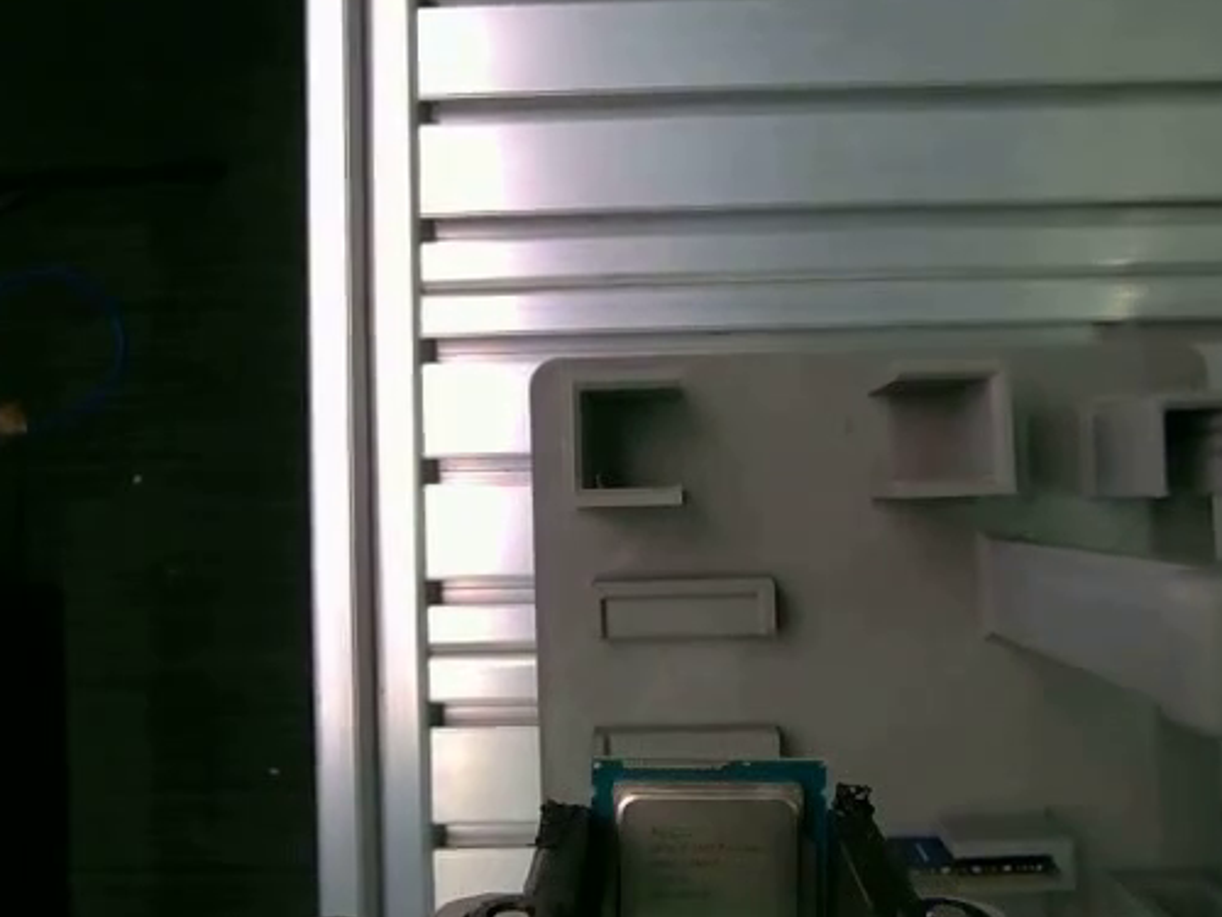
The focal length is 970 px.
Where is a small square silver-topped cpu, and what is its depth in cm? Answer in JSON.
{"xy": [709, 849], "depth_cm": 14.9}
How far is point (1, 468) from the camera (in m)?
1.172
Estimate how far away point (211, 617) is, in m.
1.163
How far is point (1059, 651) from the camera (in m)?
0.252
